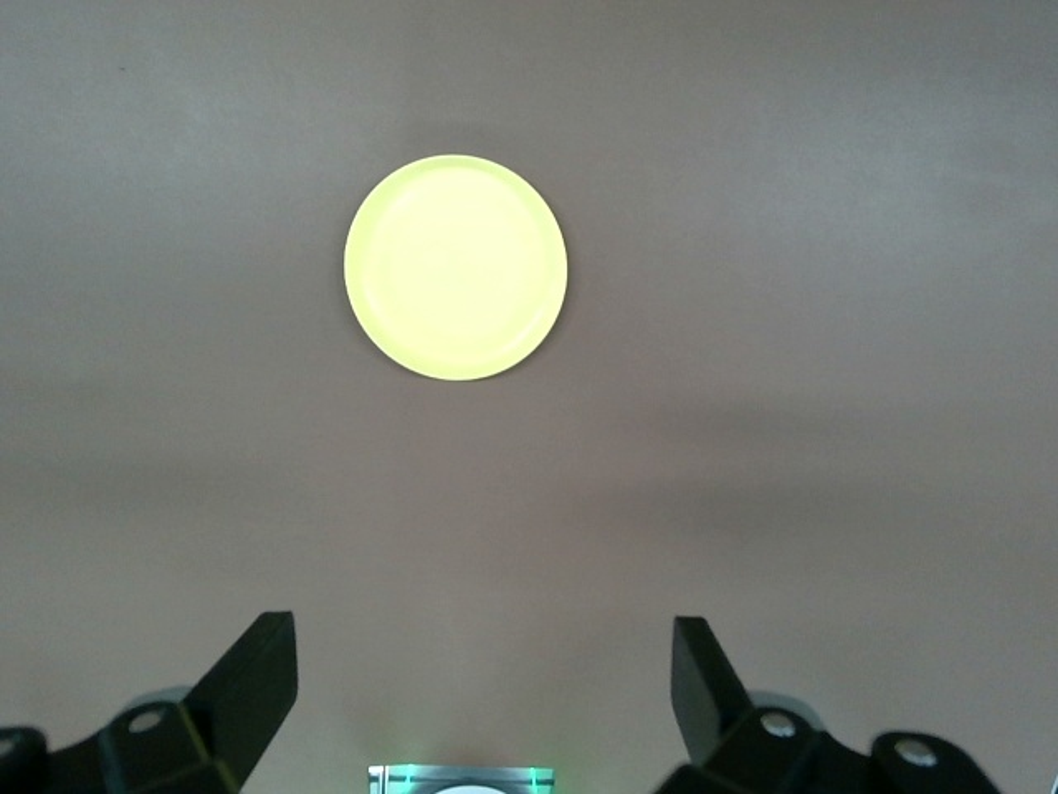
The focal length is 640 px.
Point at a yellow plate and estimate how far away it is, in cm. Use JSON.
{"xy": [453, 247], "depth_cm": 54.2}
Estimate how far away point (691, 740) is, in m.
0.129
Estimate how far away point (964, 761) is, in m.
0.095
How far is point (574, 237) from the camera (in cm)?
54.9
